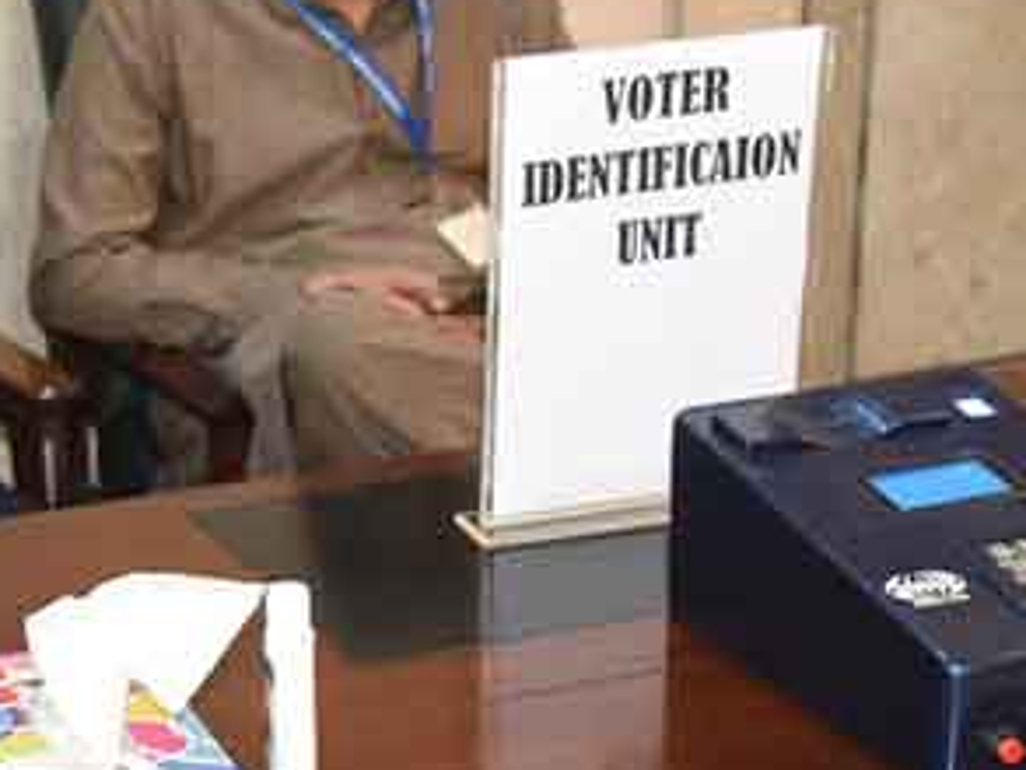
The overall length of the sign stand seen at (639, 267) works out to 0.34 meters.
From the image, the width of the sign stand seen at (639, 267) is estimated at 0.20 meters.
Of the sign stand seen at (639, 267) and the white tissue seen at (134, 649), the shallower in depth is the white tissue.
